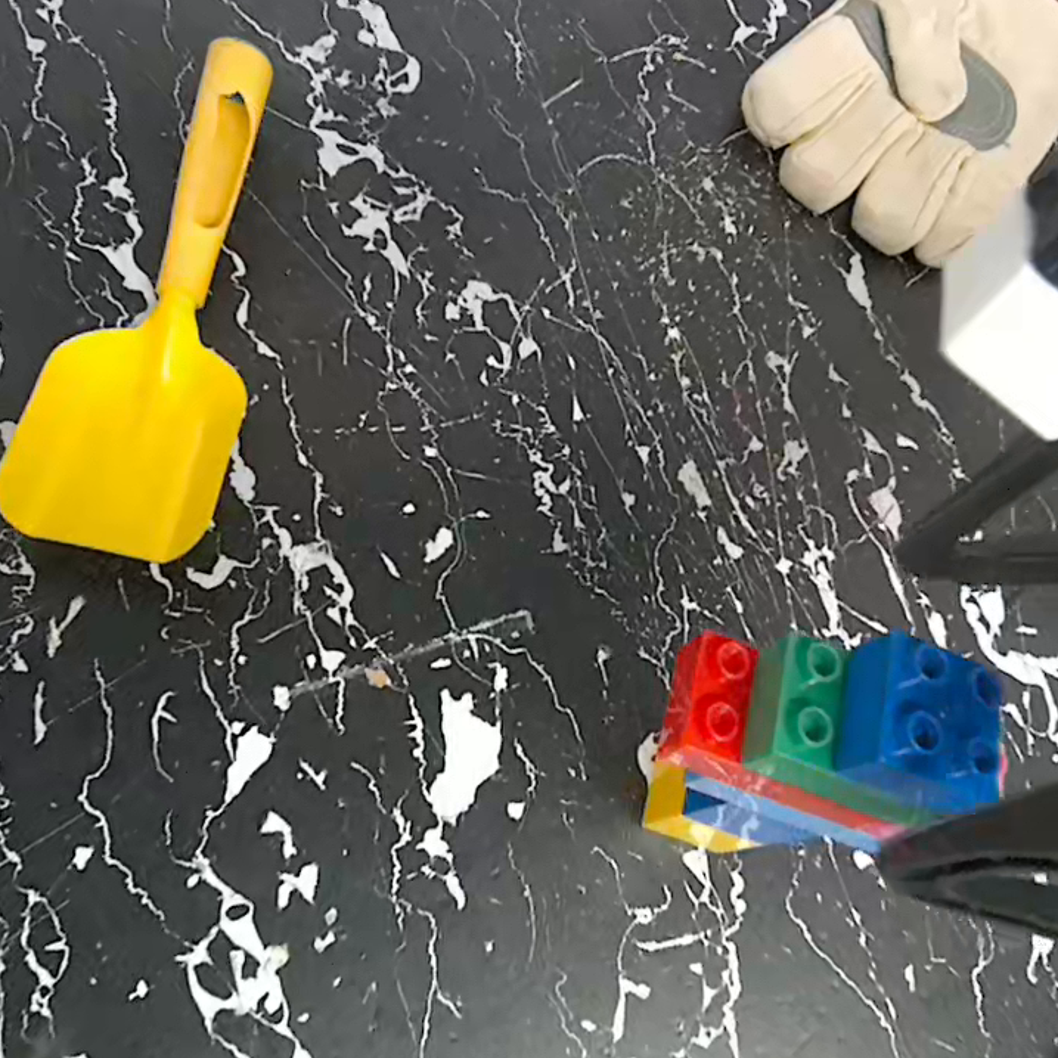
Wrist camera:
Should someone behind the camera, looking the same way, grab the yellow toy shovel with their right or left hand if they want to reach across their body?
Right.
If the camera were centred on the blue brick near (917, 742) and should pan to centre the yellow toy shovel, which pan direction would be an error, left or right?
Right.
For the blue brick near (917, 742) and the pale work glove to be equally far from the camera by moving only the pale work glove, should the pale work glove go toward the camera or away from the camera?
Toward the camera.
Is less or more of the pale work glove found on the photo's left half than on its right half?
Less.
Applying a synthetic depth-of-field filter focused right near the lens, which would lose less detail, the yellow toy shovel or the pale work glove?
The yellow toy shovel.
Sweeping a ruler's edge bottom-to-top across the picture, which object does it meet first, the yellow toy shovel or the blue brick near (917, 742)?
The blue brick.
